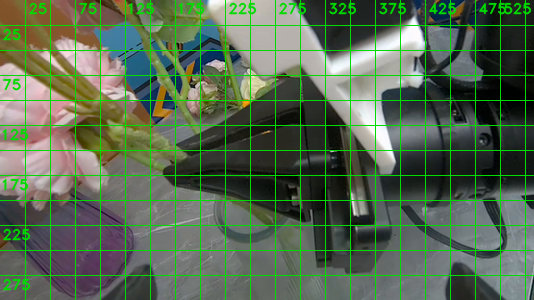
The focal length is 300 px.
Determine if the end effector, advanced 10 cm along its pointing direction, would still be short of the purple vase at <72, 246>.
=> yep
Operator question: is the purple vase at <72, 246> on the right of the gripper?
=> nope
